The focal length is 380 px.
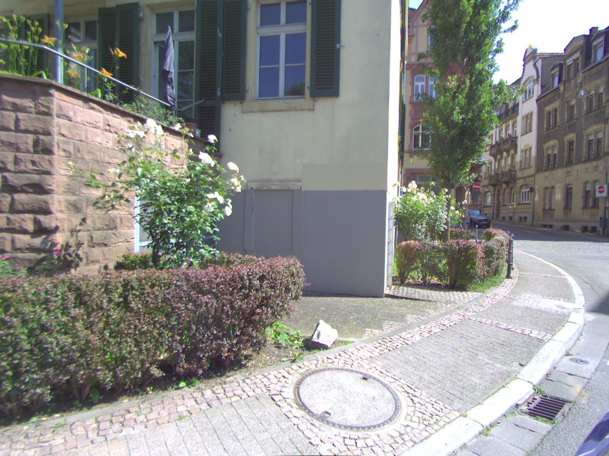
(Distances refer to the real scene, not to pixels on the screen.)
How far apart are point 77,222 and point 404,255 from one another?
5.34 m

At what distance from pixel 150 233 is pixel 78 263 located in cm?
112

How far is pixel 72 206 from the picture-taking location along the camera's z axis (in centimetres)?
388

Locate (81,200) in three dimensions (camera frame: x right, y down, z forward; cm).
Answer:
(-221, -26, 384)

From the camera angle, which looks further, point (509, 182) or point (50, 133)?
point (509, 182)

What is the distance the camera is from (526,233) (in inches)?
1008

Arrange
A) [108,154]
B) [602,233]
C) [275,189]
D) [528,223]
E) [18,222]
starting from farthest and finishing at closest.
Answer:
[528,223] → [602,233] → [275,189] → [108,154] → [18,222]

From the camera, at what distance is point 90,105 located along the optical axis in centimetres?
411

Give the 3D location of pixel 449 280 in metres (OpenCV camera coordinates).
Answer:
(2.77, 0.96, 7.09)

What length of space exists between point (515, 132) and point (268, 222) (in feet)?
139

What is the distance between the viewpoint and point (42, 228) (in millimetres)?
3682

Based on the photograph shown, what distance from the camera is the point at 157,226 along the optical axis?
3328 mm

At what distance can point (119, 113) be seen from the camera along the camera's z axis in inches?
178

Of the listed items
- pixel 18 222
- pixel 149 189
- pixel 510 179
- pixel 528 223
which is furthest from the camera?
pixel 510 179

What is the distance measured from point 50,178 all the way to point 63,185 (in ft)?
0.42

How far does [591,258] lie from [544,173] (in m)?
24.4

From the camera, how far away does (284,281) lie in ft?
21.7

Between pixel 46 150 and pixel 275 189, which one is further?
pixel 275 189

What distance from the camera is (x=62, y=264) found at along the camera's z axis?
383 cm

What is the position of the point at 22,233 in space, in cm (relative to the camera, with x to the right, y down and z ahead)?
(-263, 5, 362)

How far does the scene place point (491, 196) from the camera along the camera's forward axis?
46.6 m

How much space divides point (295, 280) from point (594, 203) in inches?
1166

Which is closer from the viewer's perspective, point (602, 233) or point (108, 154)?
point (108, 154)
